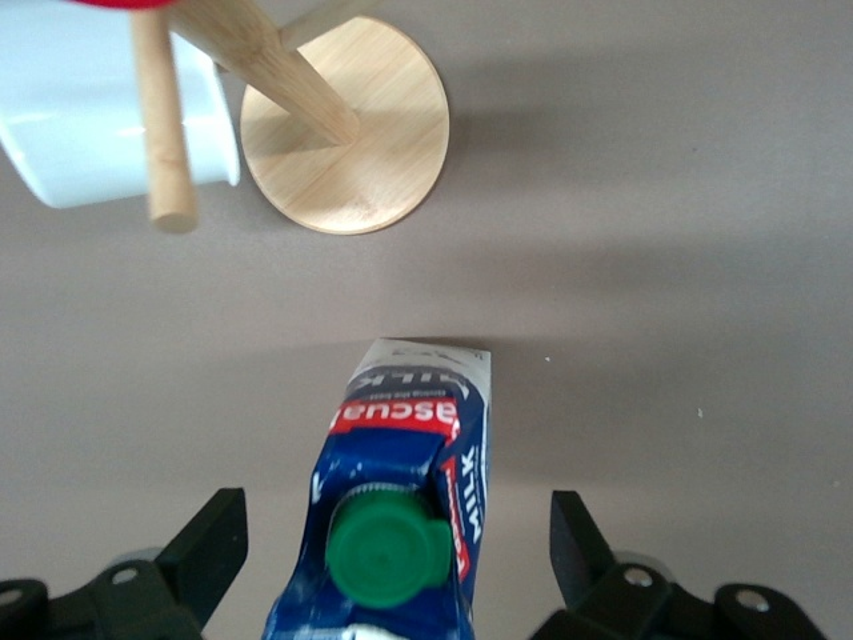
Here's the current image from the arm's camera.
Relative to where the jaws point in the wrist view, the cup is 12.2 cm up.
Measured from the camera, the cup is 15.9 cm away.
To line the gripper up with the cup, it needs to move 10.1 cm to the left.
